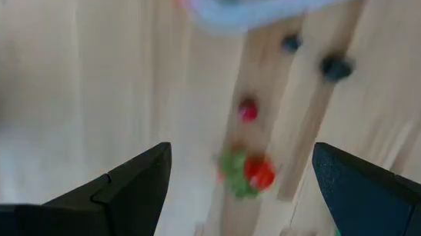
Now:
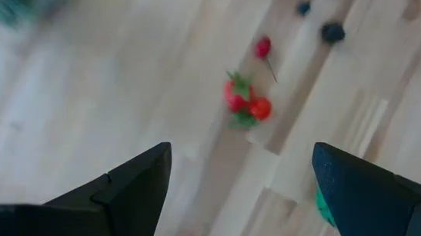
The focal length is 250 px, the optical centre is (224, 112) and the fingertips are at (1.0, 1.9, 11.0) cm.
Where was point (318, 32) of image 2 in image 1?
[315, 66]
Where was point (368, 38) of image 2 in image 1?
[384, 58]
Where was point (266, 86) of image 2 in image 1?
[263, 148]
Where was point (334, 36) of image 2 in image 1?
[338, 76]
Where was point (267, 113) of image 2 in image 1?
[271, 176]
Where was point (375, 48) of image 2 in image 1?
[394, 67]
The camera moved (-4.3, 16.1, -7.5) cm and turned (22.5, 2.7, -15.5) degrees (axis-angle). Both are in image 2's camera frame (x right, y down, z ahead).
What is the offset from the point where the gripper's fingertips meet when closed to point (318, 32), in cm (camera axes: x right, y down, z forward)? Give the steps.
In image 1: (315, 66)
Lens distortion: small
Without the rotation = (315, 66) rotated by (-22.5, -2.7, 15.5) degrees = (299, 189)
Parallax in y = 189 − 32 = 157 px
Pixels from centre = 189 − 112 = 77 px
Depth = (focal length × move down − pixels from centre × move ahead) ÷ parallax = (250 × 16.1 − 77 × (-7.5)) ÷ 157 = (4025 − (-577.5)) ÷ 157 = 4602.5 ÷ 157 = 29.3 cm
Right of the camera = (x − centre x) × depth ÷ focal length = (318 − 224) × 29.3 ÷ 250 = 11.0 cm
Down from the camera = (y − centre y) × depth ÷ focal length = (32 − 112) × 29.3 ÷ 250 = -9.4 cm
Offset = (right, down, depth) − fingertips = (11.0, -9.4, 29.3) − (1.0, 1.9, 11.0) = (10.0, -11.3, 18.3) cm
Would closing now pinch that exact spot? no
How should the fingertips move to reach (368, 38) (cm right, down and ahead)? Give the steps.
In image 1: (384, 58)
Lens distortion: small
Without the rotation = (384, 58) rotated by (-22.5, -2.7, 15.5) degrees = (367, 200)
Parallax in y = 200 − 38 = 162 px
Pixels from centre = 200 − 112 = 88 px
Depth = (focal length × move down − pixels from centre × move ahead) ÷ parallax = (250 × 16.1 − 88 × (-7.5)) ÷ 162 = (4025 − (-660)) ÷ 162 = 4685 ÷ 162 = 28.9 cm
Right of the camera = (x − centre x) × depth ÷ focal length = (368 − 224) × 28.9 ÷ 250 = 16.6 cm
Down from the camera = (y − centre y) × depth ÷ focal length = (38 − 112) × 28.9 ÷ 250 = -8.6 cm
Offset = (right, down, depth) − fingertips = (16.6, -8.6, 28.9) − (1.0, 1.9, 11.0) = (15.6, -10.5, 17.9) cm
Would closing now pinch that exact spot? no
